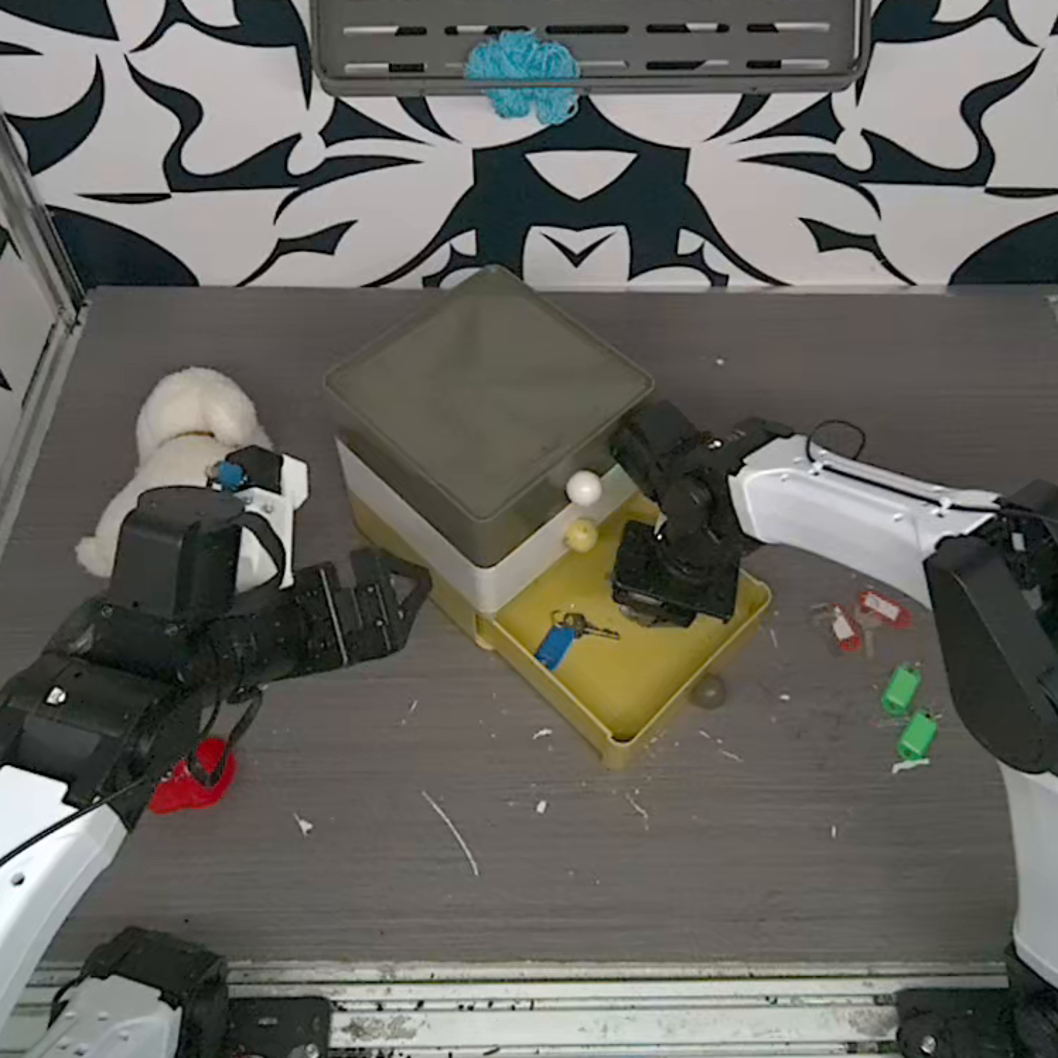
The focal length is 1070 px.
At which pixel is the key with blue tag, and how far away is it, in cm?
(560, 635), 95.5 cm
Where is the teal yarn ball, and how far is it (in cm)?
(525, 71), 92.9 cm
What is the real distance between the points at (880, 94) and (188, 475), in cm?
77.0
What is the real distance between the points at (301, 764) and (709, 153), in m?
0.721
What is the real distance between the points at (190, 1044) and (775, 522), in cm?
48.4
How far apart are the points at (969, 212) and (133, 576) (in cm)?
98.5
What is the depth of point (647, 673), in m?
0.917
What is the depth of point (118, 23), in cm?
101.1
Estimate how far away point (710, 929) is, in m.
0.810
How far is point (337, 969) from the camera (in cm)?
80.1
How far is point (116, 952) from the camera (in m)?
0.662
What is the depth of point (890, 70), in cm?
105.6
